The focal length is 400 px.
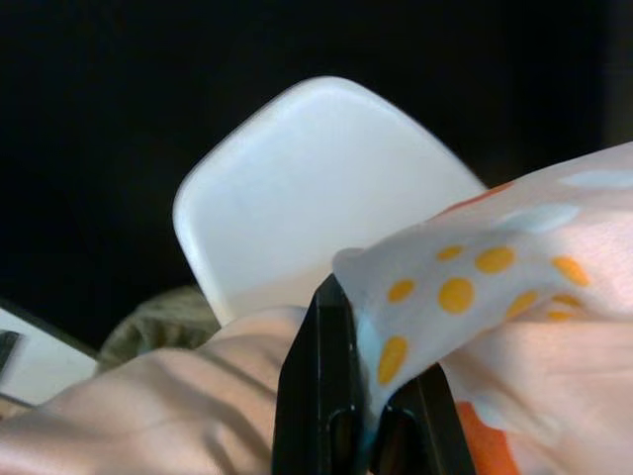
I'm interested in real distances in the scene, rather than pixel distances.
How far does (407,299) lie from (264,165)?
1.319 feet

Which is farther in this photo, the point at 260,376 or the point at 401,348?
the point at 260,376

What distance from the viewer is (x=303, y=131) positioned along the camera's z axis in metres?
0.46

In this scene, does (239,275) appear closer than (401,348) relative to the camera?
No

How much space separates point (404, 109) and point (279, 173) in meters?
0.17

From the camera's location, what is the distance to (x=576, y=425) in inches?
3.80

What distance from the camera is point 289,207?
1.533 ft

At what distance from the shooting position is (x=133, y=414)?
0.371ft

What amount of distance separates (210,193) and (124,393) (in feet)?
1.11

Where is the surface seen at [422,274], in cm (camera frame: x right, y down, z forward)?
(2.0, 0.8, 7.6)

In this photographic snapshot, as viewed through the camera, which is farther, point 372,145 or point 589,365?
point 372,145

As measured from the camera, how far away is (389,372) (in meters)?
0.07

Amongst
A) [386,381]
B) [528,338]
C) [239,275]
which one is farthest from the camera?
[239,275]

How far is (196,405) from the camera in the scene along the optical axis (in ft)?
0.40

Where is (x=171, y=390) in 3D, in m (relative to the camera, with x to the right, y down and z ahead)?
(-0.049, 0.054, 0.134)

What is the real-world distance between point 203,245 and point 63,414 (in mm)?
322

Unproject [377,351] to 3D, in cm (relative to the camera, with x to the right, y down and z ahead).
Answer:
(1.1, 2.1, 7.0)

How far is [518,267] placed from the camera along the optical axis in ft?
0.26

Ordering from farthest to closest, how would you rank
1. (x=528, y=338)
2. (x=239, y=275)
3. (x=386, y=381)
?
(x=239, y=275) → (x=528, y=338) → (x=386, y=381)

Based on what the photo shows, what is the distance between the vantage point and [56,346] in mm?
819

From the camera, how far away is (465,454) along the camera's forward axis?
61 millimetres

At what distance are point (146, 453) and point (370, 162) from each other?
412 mm
